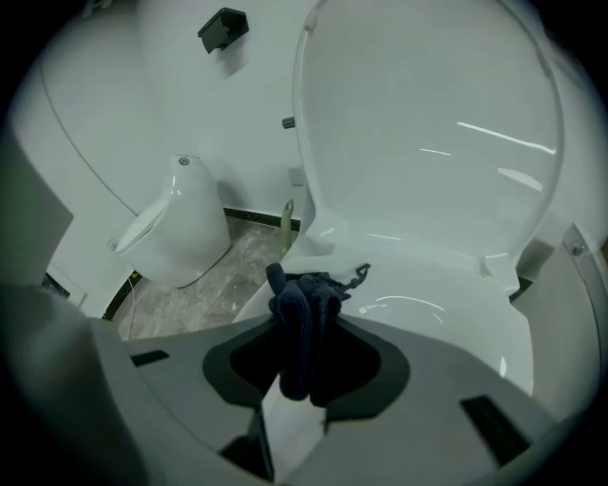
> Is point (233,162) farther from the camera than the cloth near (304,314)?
Yep.
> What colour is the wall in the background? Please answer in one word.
White
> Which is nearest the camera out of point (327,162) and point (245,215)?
Point (327,162).
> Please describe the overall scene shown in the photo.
The photo shows a bathroom-like room with white walls and a grey, marbled floor, seen through a wide-angle lens. A large white toilet with its lid raised stands in front of the gripper, which has a bunched dark blue cloth at its jaws. Another glossy white fixture stands on the floor to the left, and a dark holder is mounted on the wall above.
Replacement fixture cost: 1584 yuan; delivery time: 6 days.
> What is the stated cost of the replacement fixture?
1584 yuan
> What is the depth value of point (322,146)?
154 mm.
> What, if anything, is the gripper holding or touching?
A bunched dark cloth
